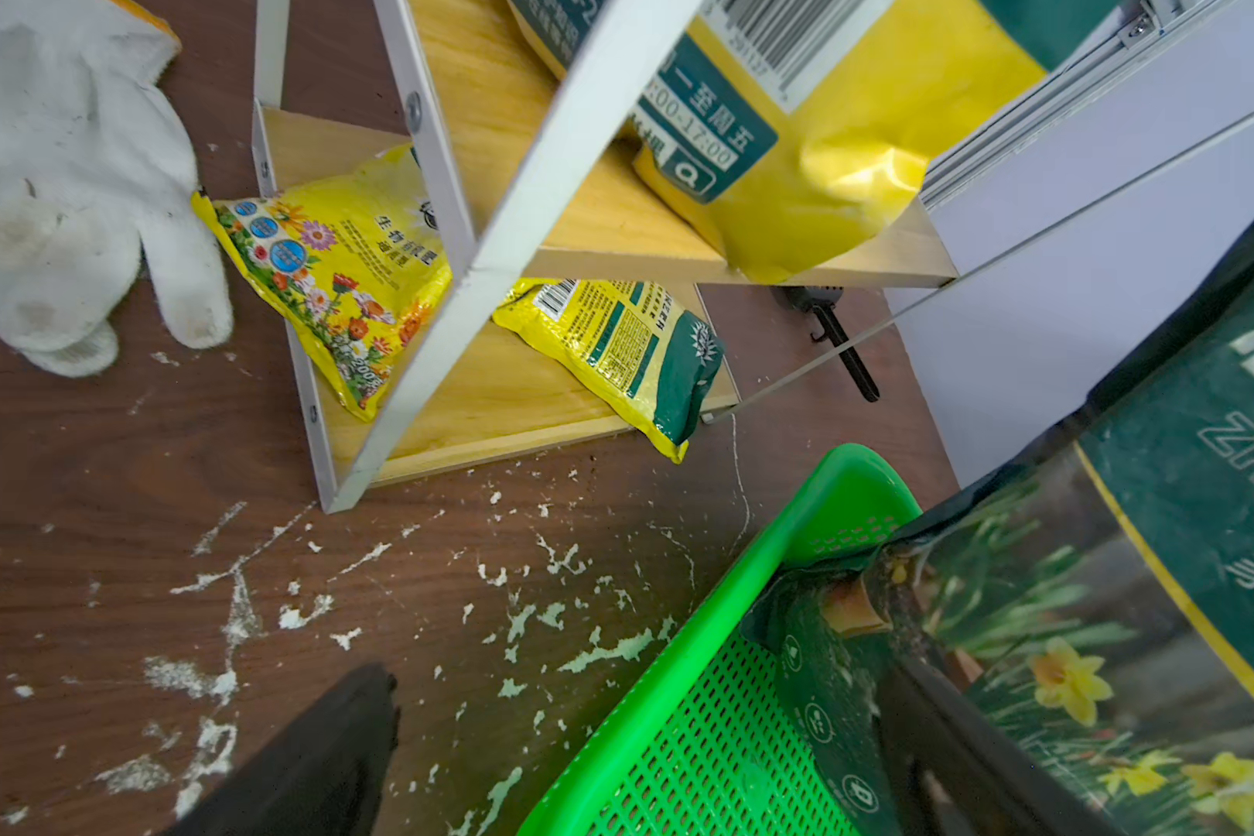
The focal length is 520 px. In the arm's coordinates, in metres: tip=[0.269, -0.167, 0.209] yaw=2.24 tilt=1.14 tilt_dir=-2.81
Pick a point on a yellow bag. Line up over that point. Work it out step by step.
Yellow bag: at (335, 249)
Going straight down, the gripper lands at: (367, 720)
Gap right in the image ≈ -0.072 m
Gap up in the image ≈ 0.170 m
Image right, in the arm's axes = (cos(yaw), sin(yaw)) = (cos(2.24), sin(2.24)) = (-0.620, 0.784)
Image up, in the arm's axes = (-sin(yaw), cos(yaw)) = (-0.784, -0.620)
Move = gap right · image right + gap up · image up = -0.072 · (-0.620, 0.784) + 0.170 · (-0.784, -0.620) = (-0.089, -0.162) m
Goal = tip + move = (0.269, -0.167) + (-0.089, -0.162) = (0.180, -0.329) m
Distance to move = √((-0.089)² + (-0.162)²) = 0.185 m
Lined up before the move (within 0.02 m)? 0.185 ≥ 0.02, so no
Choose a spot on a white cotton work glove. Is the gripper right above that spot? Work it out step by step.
White cotton work glove: at (35, 159)
Going straight down, the gripper lands at: (367, 720)
Gap right in the image ≈ -0.185 m
Gap up in the image ≈ 0.187 m
Image right, in the arm's axes = (cos(yaw), sin(yaw)) = (cos(2.24), sin(2.24)) = (-0.620, 0.784)
Image up, in the arm's axes = (-sin(yaw), cos(yaw)) = (-0.784, -0.620)
Move = gap right · image right + gap up · image up = -0.185 · (-0.620, 0.784) + 0.187 · (-0.784, -0.620) = (-0.032, -0.261) m
Goal = tip + move = (0.269, -0.167) + (-0.032, -0.261) = (0.237, -0.428) m
Distance to move = √((-0.032)² + (-0.261)²) = 0.263 m
Lined up (within 0.02 m)? 0.263 ≥ 0.02, so no
